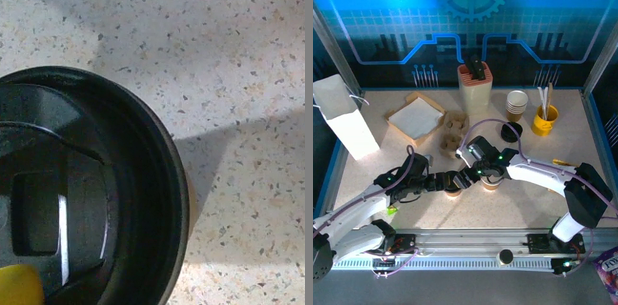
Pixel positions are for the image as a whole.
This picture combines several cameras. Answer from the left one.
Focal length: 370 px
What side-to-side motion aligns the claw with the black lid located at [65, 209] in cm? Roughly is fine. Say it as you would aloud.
left by three centimetres

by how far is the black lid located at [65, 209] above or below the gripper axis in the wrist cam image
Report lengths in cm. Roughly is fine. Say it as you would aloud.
up by two centimetres

